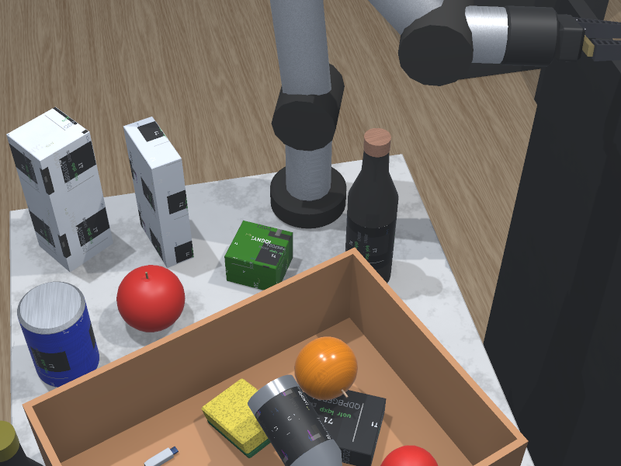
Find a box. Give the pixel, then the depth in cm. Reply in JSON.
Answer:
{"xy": [61, 187], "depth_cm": 113.8}

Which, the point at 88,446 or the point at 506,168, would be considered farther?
the point at 506,168

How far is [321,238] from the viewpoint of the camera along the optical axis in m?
1.27

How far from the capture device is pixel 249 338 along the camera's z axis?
108.7 cm

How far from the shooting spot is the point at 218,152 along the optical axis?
2713 millimetres

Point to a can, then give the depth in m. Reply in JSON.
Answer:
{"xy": [58, 332], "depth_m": 1.034}

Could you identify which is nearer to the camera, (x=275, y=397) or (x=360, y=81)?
(x=275, y=397)

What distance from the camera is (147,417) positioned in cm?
107.5

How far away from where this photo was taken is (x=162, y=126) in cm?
279.0

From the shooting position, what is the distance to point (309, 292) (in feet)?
3.59

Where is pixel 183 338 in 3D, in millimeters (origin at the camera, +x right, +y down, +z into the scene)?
(-135, 112, 1019)

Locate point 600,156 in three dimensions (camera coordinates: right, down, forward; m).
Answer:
(0.370, -0.098, 1.224)

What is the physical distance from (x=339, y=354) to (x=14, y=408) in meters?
0.38

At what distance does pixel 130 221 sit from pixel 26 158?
21.0 centimetres

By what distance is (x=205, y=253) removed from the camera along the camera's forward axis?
4.117ft

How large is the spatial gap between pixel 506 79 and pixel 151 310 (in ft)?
6.80

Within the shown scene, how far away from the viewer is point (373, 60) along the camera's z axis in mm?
3014

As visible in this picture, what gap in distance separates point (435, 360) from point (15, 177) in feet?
6.23

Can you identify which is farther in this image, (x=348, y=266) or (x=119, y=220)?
(x=119, y=220)
